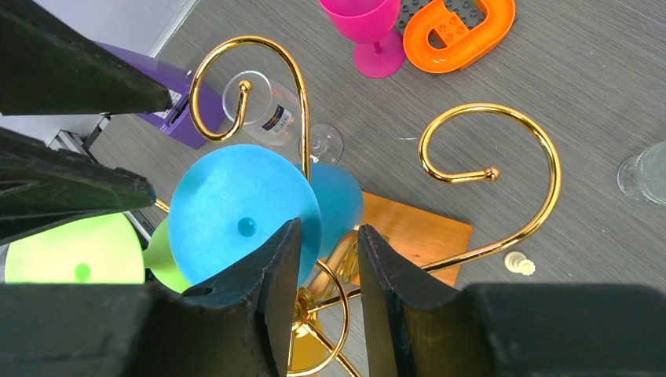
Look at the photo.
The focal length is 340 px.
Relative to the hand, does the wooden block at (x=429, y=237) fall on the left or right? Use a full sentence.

To grasp the wooden block at (x=429, y=237), the jaws have to slide right.

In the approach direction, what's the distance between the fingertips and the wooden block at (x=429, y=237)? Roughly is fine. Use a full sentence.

Along the tool axis, the wooden block at (x=429, y=237) sits beyond the tool tip by 0.15 m.

